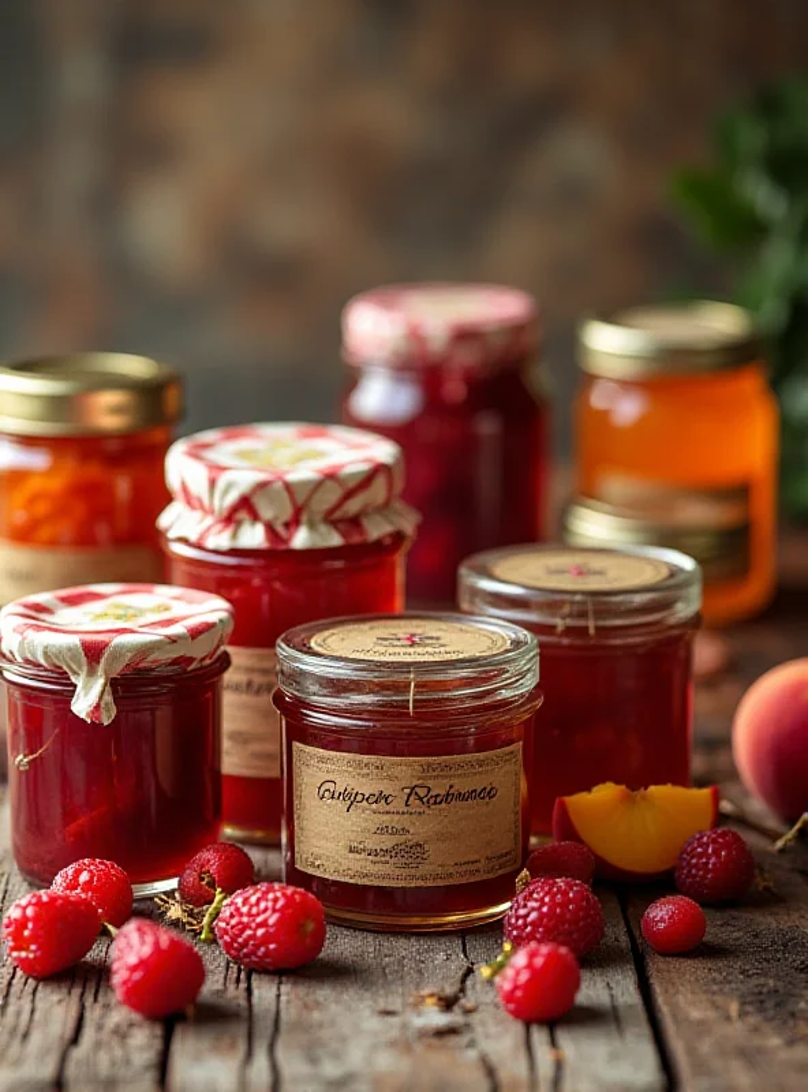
Input: How far into the scene is the gold metal lid located at (664, 533), counting from the camera?
Output: Roughly 100.8 cm.
Input: What's the distance from my viewpoint to the peach slice?
Output: Roughly 74.8 cm.
Input: What's the camera-distance offset of the point at (62, 29) beyond the red gingham fabric jar cover located at (285, 489)?
Output: Roughly 57.4 cm.
Input: Quick sanity check: the jar with red lid located at (283, 564) more than 30 cm out from the camera?
Output: Yes.
Input: Estimate the distance from the camera to the point at (609, 685).
Output: Roughly 76.5 cm.
